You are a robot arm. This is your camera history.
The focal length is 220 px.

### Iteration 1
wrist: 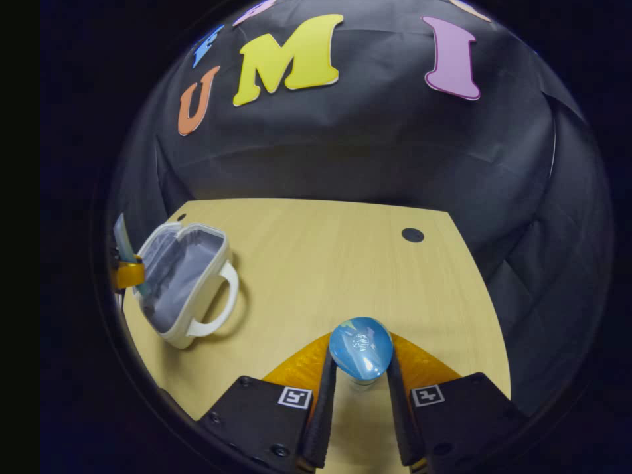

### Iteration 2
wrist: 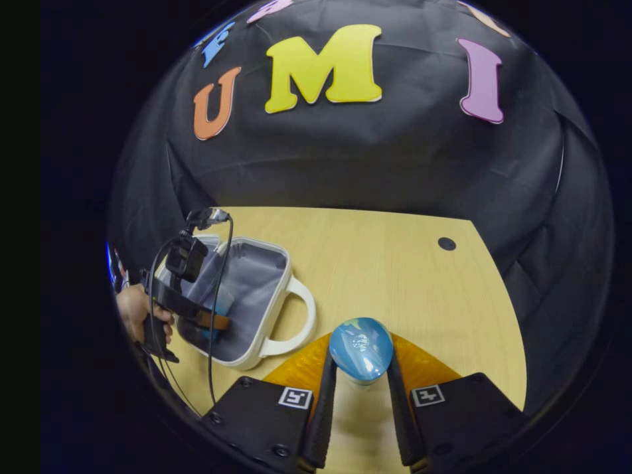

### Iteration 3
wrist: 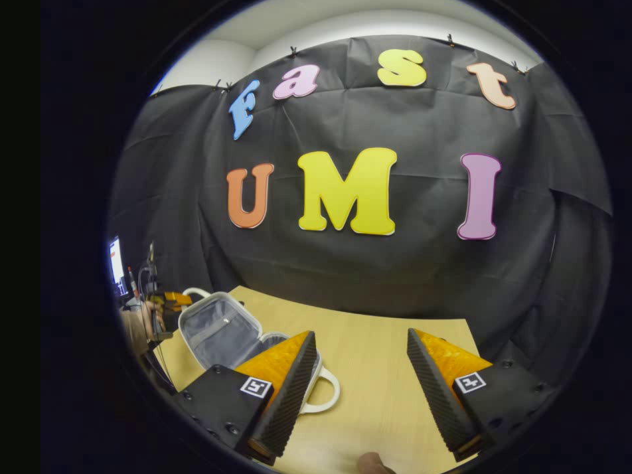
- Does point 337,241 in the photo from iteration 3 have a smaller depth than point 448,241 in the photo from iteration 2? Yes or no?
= no
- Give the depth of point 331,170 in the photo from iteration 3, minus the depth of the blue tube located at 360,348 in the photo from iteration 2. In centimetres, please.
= 63
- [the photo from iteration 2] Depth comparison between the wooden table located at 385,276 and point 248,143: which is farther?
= point 248,143
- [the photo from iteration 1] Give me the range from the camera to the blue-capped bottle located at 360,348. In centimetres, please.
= 10
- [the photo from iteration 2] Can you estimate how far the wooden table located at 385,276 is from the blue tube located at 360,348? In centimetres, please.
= 37
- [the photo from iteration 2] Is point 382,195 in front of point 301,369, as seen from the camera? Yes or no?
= no
